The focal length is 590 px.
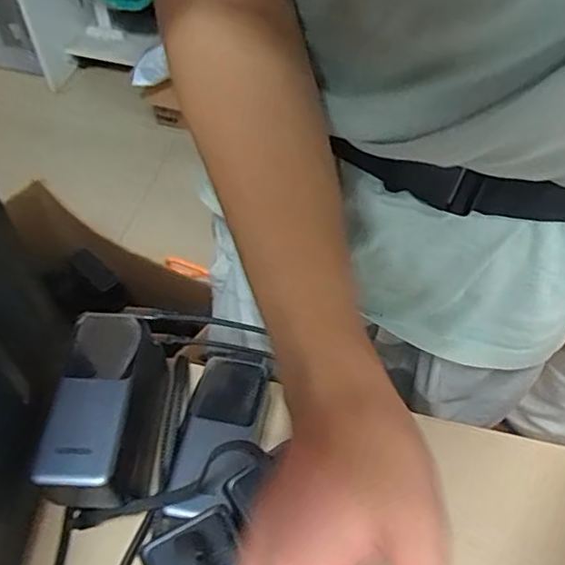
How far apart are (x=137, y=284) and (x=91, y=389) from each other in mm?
982

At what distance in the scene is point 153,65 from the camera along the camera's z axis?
1.68m

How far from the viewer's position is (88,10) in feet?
6.33

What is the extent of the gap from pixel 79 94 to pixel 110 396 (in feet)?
5.52

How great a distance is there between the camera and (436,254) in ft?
1.33

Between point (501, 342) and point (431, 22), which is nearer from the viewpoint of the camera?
point (431, 22)

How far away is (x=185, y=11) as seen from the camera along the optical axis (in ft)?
1.01

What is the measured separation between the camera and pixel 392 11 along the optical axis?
0.29 metres

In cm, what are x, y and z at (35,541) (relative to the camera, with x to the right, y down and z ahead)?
(-18.0, 19.1, 43.5)

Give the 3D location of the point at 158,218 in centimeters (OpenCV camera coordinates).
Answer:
(-35.7, -18.3, 173.3)

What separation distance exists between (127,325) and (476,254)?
10.02 inches

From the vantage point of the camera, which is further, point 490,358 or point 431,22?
point 490,358

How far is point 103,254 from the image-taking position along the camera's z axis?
133.5cm

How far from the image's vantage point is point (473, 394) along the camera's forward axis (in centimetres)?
54.2

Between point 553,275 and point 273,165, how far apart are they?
0.781 feet

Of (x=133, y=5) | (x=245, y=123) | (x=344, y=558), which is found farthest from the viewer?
(x=133, y=5)

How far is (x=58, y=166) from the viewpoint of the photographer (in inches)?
69.00

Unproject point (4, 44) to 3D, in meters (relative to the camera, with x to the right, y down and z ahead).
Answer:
(-0.872, -0.750, 1.931)

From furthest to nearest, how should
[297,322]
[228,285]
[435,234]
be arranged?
[228,285] → [435,234] → [297,322]

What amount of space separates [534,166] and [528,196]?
2.54 inches

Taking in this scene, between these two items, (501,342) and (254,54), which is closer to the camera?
(254,54)

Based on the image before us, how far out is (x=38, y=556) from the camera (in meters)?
0.43

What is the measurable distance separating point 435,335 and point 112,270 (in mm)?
1019
